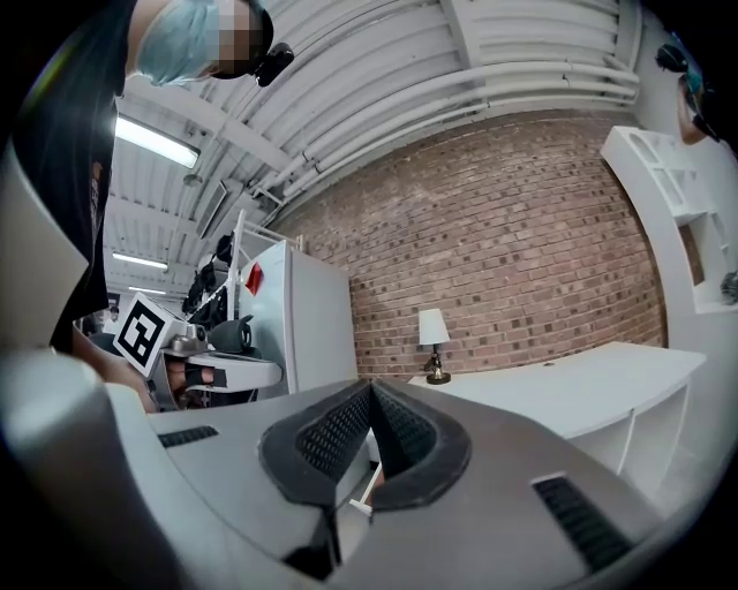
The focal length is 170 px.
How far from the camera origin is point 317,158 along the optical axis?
4.795ft

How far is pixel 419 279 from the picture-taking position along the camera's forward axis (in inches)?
42.66

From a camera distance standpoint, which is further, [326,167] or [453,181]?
[326,167]

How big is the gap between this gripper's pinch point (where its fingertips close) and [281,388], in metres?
0.785

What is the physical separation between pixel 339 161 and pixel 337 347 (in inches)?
62.47

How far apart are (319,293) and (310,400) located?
3.068 ft

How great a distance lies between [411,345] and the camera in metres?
1.046

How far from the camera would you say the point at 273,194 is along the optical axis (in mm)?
1785

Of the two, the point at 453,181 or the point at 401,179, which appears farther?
the point at 401,179

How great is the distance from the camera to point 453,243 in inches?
39.47

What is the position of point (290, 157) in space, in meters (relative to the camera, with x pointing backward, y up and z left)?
(-1.594, 1.537, 0.915)

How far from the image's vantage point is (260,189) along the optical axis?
62.16 inches

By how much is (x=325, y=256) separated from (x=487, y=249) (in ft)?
4.168

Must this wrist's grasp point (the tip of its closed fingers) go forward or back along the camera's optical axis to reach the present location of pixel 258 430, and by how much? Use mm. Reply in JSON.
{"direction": "back", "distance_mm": 60}

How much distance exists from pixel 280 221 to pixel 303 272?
1696mm

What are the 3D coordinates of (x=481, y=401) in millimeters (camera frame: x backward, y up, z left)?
(-514, -417, -419)

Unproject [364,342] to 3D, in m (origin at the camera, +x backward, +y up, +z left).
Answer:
(-1.208, -0.377, 0.032)

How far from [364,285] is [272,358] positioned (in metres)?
0.789

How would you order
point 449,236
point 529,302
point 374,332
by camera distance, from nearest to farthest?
1. point 529,302
2. point 449,236
3. point 374,332

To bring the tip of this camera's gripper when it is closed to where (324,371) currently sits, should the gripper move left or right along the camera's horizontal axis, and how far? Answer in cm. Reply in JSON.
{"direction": "left", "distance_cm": 23.5}

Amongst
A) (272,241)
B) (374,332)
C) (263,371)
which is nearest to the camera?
(263,371)

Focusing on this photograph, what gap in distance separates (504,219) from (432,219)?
18.18 inches

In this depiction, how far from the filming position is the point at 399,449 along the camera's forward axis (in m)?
0.069

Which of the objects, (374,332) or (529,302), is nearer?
(529,302)

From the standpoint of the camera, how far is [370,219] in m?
1.345

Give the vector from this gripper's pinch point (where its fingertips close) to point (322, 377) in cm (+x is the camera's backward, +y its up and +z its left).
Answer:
(-73.5, -40.9, 24.3)

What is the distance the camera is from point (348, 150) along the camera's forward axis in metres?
1.270
